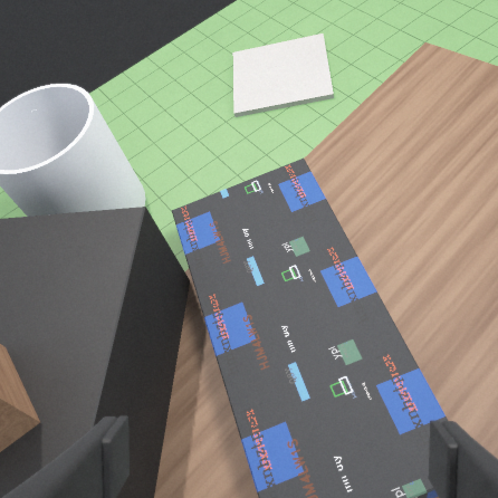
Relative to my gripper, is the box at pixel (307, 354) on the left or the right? right
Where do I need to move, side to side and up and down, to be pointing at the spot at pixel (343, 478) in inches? right by 1.2, down by 2.7
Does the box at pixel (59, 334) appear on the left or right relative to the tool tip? left
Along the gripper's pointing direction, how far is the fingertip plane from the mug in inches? 8.5
